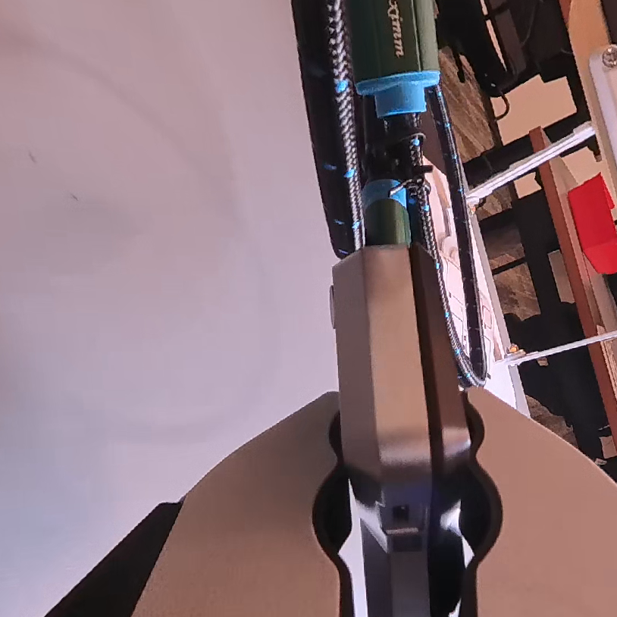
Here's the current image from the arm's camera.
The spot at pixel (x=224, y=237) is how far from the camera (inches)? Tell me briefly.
In camera coordinates, the spot at pixel (x=224, y=237) has a depth of 10.8 inches.
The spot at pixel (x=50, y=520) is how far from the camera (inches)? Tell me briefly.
In camera coordinates, the spot at pixel (x=50, y=520) has a depth of 6.5 inches.
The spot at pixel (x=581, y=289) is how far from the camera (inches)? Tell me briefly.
In camera coordinates, the spot at pixel (x=581, y=289) has a depth of 61.5 inches.
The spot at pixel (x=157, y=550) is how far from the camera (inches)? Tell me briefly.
In camera coordinates, the spot at pixel (x=157, y=550) has a depth of 3.3 inches.
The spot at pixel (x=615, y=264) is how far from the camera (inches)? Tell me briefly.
In camera coordinates, the spot at pixel (x=615, y=264) has a depth of 72.5 inches.
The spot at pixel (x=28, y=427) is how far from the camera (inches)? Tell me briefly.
In camera coordinates, the spot at pixel (x=28, y=427) has a depth of 6.7 inches.
